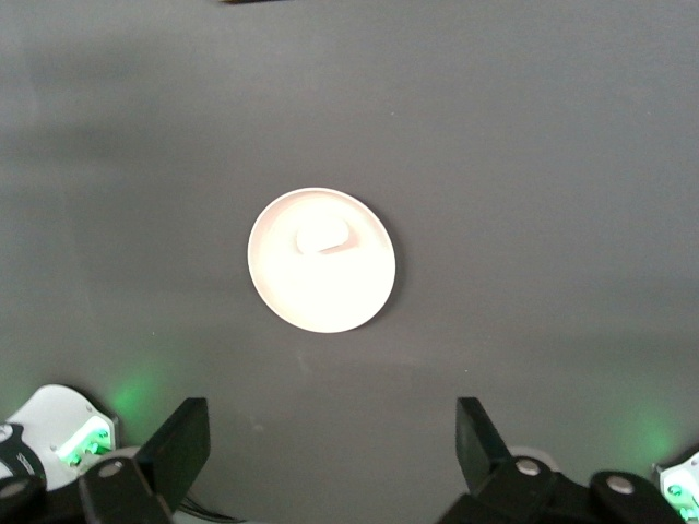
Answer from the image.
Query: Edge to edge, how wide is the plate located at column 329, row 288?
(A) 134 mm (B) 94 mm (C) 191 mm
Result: C
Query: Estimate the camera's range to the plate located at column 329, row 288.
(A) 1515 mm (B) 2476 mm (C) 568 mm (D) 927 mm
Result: C
